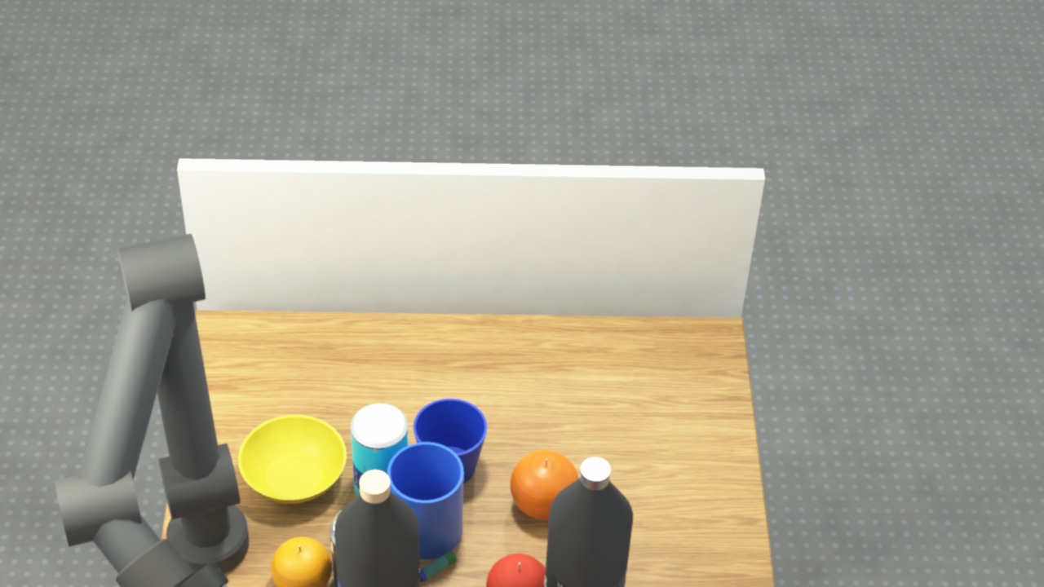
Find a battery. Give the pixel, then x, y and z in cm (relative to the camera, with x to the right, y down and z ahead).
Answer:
[437,566], at (-9.8, 31.6, 218.0)

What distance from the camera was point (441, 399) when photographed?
2.268m

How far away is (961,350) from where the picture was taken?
12.086 feet

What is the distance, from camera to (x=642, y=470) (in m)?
2.302

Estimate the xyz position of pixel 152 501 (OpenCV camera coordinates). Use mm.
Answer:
(-662, 374, 3374)

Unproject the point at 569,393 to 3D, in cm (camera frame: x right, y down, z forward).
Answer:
(6.0, 12.7, 238.2)

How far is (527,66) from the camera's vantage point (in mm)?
4228

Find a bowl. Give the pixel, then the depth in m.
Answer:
[292,458], 2.293 m

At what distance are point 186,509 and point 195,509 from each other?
0.011 metres

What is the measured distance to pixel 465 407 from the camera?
2270 mm

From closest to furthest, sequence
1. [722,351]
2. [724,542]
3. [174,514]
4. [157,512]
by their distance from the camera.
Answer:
[174,514], [724,542], [722,351], [157,512]

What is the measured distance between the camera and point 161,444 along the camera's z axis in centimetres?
346.3

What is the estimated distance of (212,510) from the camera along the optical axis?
2118mm

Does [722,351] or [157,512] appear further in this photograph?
[157,512]

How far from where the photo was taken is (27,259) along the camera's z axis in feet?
12.376

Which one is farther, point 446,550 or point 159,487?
point 159,487

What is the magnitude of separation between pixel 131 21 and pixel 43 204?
0.608 meters

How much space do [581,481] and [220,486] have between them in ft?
1.417

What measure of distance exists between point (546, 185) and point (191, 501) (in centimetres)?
61.9
